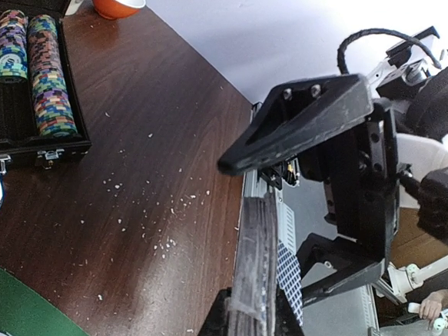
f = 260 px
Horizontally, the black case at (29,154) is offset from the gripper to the left.
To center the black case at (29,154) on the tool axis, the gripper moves 19.0 centimetres to the left and 2.7 centimetres up.
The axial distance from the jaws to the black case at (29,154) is 8.9 centimetres.
